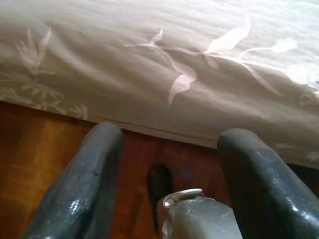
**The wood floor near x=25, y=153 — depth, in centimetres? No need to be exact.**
67 cm

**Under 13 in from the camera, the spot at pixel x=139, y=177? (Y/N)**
N

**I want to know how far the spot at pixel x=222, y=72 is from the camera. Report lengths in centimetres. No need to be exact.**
27 cm

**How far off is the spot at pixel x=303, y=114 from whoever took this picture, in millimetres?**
273 mm

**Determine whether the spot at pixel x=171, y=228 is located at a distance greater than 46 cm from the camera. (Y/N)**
N

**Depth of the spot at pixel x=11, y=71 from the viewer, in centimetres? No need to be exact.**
32 cm

